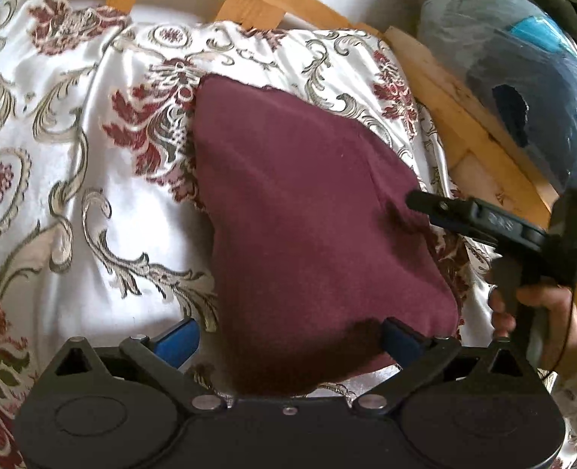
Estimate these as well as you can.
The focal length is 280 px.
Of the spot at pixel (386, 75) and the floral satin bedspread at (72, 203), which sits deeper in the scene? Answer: The spot at pixel (386, 75)
